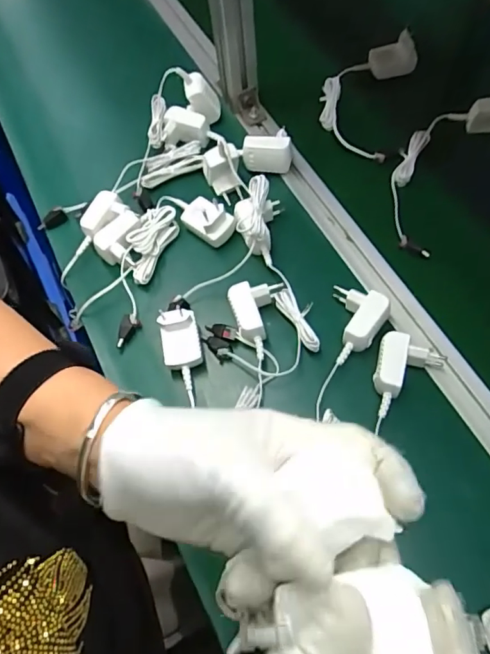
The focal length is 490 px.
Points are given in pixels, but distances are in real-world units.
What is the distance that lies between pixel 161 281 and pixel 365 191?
0.280 metres

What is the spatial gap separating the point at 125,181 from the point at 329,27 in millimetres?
1166

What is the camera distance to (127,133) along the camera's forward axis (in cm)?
108.3

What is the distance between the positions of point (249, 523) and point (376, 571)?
49 mm

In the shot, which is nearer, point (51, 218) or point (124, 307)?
point (124, 307)

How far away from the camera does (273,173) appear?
61.9cm

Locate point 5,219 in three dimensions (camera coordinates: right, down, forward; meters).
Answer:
(-0.418, -0.188, 0.847)

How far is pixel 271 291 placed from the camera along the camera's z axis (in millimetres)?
532

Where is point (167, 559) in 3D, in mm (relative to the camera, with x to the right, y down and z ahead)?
(-73, 221, 466)

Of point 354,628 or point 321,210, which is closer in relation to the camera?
point 354,628

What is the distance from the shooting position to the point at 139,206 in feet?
2.024

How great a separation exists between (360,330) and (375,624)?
34.4 centimetres

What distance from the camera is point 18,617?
0.208 meters

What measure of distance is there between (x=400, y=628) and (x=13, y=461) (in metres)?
0.210

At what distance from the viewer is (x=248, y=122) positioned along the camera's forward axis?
67.2 cm

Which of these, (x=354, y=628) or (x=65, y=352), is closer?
(x=354, y=628)

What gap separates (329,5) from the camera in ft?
4.514

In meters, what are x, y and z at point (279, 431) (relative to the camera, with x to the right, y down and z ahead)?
(0.016, 0.048, 0.226)

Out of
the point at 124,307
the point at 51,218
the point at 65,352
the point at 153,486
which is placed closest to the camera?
the point at 153,486

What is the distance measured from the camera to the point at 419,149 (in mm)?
621

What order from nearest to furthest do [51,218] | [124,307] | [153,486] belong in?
[153,486] < [124,307] < [51,218]

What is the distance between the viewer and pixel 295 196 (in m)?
0.619

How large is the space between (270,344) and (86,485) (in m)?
0.310
